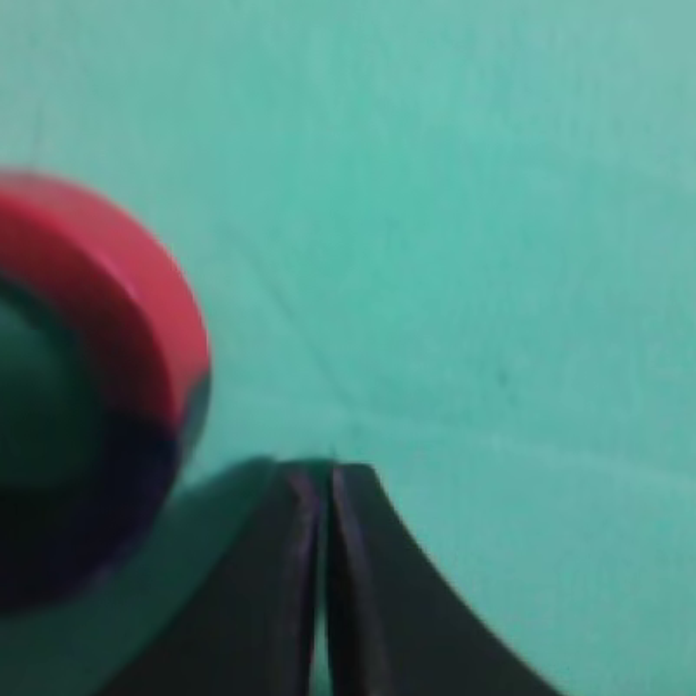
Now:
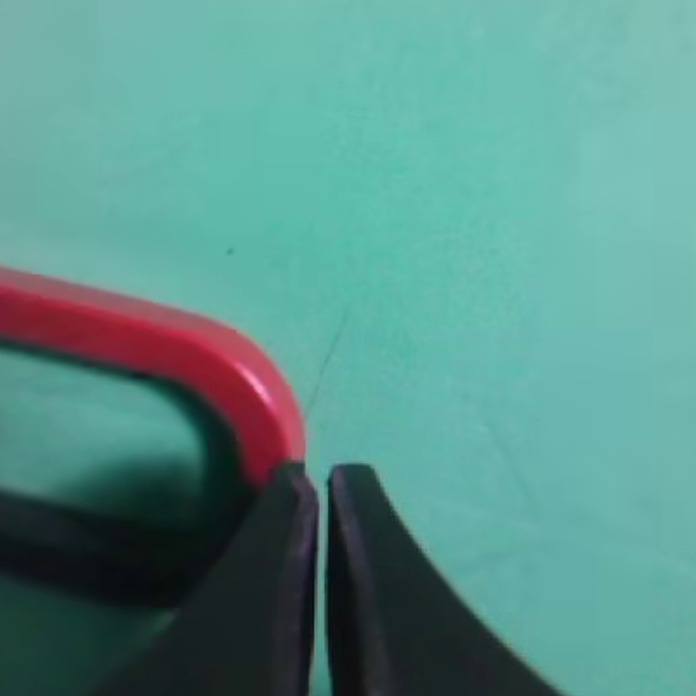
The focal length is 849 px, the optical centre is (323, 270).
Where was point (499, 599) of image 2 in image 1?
hidden
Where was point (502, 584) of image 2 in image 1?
hidden
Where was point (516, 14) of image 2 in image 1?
out of view
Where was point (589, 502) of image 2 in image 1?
[404, 364]
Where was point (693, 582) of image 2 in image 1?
[549, 456]
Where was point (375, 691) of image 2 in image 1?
on the gripper
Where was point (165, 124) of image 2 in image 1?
out of view
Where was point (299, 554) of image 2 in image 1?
on the gripper
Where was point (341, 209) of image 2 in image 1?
out of view
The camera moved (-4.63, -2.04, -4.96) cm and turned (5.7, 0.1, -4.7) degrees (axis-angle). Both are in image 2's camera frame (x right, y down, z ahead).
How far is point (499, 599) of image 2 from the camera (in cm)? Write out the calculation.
Match in image 1: hidden, so can't triangulate
Estimated depth ≈ 19.0 cm
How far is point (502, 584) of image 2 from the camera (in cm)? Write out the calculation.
Match in image 1: hidden, so can't triangulate
Estimated depth ≈ 19.0 cm
